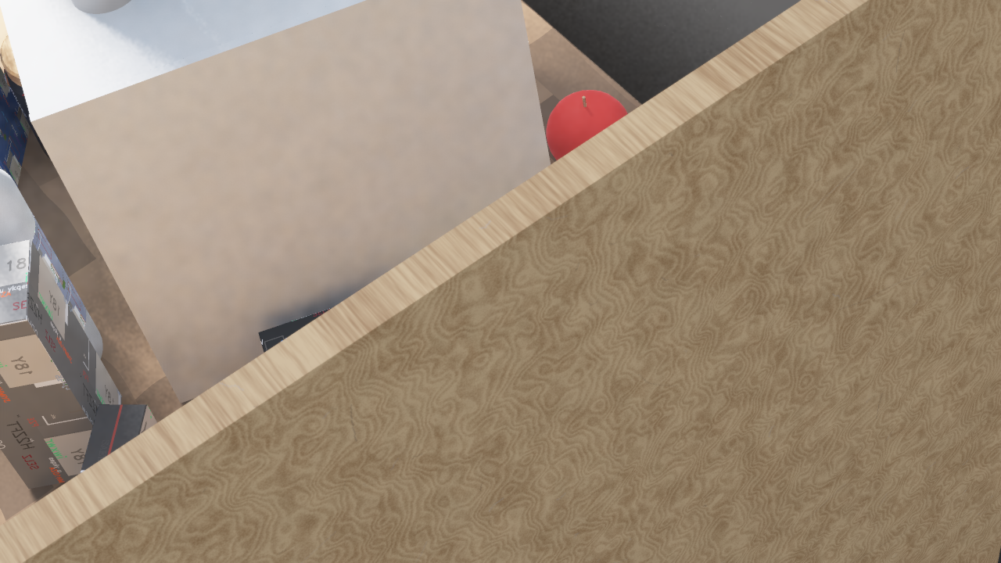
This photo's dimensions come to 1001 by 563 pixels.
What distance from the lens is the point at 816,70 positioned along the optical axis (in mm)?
773

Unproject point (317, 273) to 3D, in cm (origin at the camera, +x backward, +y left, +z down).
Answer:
(-126.7, 13.2, -0.6)

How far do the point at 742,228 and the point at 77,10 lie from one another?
51.1 cm

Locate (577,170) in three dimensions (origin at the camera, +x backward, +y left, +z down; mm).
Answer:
(-728, -32, -46)

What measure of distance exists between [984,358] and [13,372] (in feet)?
2.086

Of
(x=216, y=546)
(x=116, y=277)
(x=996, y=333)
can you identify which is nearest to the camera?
(x=216, y=546)

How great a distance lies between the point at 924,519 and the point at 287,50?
0.542 m

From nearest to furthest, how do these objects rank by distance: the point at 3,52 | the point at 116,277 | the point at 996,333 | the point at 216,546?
the point at 216,546
the point at 996,333
the point at 116,277
the point at 3,52

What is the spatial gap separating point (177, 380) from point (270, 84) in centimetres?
28.8

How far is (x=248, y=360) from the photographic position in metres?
1.312

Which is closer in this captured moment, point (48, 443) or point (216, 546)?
point (216, 546)

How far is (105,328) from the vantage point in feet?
4.514

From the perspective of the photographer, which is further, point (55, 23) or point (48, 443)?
point (48, 443)

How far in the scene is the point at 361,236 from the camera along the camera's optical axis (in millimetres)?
1254

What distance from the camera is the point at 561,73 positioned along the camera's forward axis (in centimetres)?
146.9

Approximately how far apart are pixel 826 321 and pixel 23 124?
83.0 centimetres

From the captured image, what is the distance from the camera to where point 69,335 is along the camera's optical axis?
1.227m

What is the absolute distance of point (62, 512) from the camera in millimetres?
664

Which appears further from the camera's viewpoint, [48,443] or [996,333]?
[48,443]

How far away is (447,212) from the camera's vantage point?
1.267 metres

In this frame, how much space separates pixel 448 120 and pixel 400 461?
18.46 inches

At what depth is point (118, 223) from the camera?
115.9 cm

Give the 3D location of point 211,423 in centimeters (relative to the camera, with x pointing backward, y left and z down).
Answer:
(-67.8, 11.2, 5.5)
